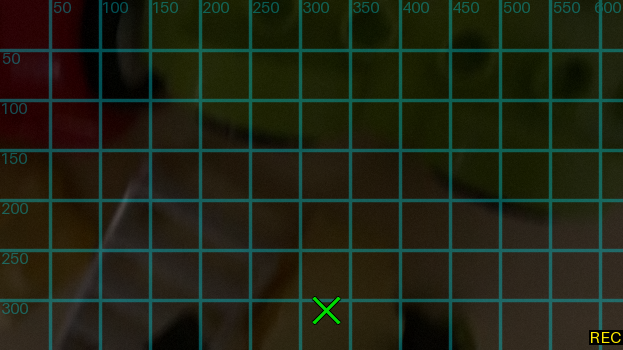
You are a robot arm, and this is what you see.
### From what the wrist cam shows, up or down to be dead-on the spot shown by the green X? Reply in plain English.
Camera frame says up.

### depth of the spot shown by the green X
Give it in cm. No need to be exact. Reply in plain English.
It's about 8cm away.

